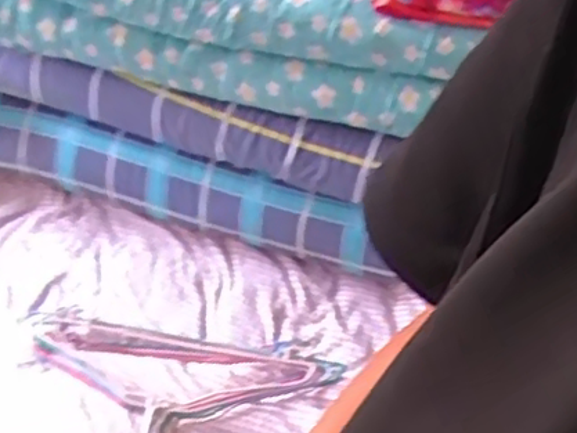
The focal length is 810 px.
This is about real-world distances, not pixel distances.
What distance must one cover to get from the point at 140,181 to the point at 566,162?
3.440ft

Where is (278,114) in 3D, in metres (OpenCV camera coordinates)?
(-0.013, -0.136, 1.083)

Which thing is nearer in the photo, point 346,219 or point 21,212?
point 346,219

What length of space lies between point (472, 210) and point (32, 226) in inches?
42.86

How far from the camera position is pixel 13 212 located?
1.331m

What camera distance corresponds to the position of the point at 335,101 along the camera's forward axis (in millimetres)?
1025

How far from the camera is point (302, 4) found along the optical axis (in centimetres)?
96.8

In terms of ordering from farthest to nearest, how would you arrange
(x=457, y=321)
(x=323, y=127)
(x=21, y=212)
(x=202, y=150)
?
(x=21, y=212) → (x=202, y=150) → (x=323, y=127) → (x=457, y=321)

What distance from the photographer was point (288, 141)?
1099 mm

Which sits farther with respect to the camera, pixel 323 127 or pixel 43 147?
pixel 43 147

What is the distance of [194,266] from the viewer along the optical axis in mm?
1283

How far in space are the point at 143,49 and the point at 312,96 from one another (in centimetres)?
23.7

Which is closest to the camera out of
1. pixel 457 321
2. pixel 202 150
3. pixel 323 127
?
pixel 457 321

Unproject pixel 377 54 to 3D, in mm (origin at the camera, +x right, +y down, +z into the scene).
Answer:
(103, -189, 959)

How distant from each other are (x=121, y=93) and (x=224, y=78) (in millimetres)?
186

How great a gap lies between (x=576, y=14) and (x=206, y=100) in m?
0.883

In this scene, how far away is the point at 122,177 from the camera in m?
1.257

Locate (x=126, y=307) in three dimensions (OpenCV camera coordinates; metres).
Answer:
(-0.239, 0.135, 1.185)

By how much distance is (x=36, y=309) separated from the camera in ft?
3.906

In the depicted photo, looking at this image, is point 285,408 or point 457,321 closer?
point 457,321

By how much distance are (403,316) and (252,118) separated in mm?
364

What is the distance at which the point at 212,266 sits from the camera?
126.5 cm

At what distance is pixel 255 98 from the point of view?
107.9 centimetres
